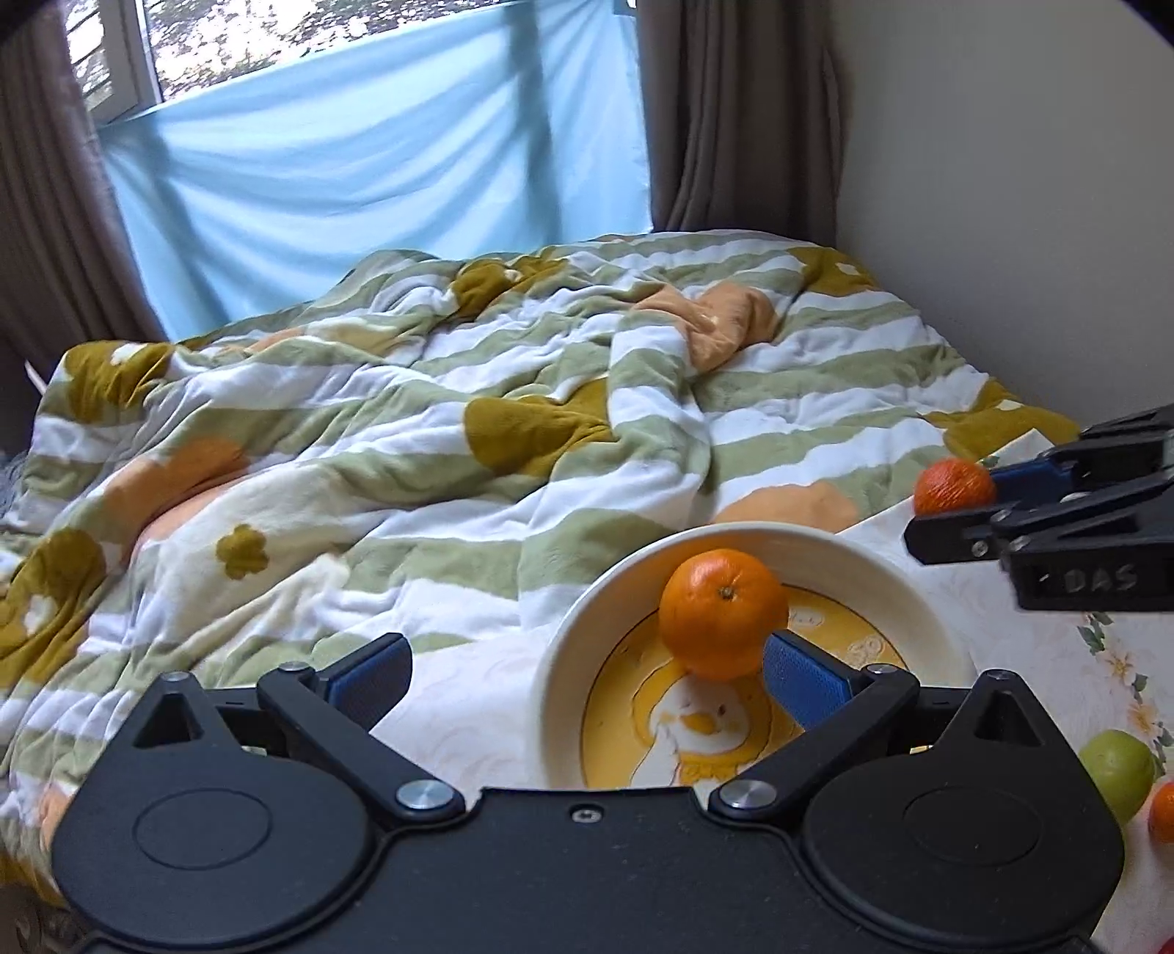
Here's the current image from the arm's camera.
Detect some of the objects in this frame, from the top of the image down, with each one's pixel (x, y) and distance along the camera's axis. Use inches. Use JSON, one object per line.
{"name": "brown curtain", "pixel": [740, 108], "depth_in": 37.4}
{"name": "light blue cloth", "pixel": [517, 125], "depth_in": 40.7}
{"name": "striped blanket", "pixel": [436, 453], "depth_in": 23.2}
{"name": "orange fruit", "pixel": [949, 484], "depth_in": 6.8}
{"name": "white bowl", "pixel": [839, 569], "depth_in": 9.7}
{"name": "orange fruit", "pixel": [718, 610], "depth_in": 8.4}

